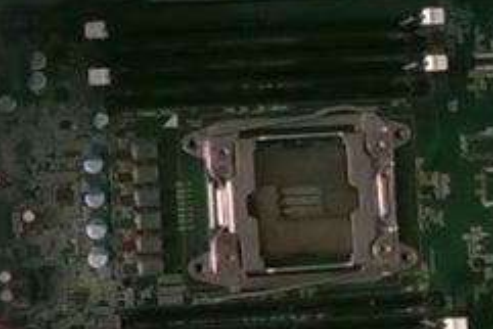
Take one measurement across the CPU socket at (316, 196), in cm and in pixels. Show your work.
Physical size ~ 8.2 cm
Edge pixels: (209, 204), (393, 192)
Size in the image = sqrt((393 - 209)**2 + (204 - 192)**2) = 184 px
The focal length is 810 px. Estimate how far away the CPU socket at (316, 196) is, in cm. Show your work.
Depth = focal length * physical size / size in the image = 810 * 8.2 / 184 = 36.1 cm
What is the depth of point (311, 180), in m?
0.360
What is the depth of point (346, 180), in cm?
36.0
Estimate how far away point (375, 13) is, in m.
0.362
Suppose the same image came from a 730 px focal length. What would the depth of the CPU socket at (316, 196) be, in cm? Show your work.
Depth = focal length * physical size / size in the image = 730 * 8.2 / 184 = 32.5 cm
